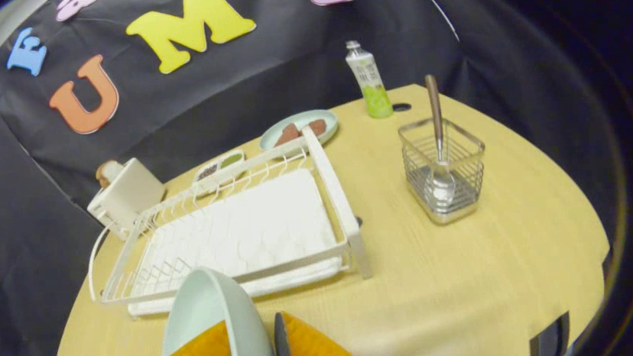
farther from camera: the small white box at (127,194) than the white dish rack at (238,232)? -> yes
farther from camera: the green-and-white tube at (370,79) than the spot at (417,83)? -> no
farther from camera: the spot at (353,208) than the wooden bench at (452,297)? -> yes
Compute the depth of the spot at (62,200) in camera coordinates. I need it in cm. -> 60.0 cm from the camera.
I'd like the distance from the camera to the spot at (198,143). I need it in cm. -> Around 77.4 cm.
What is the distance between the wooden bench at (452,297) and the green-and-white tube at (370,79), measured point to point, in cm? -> Around 47.2 cm.
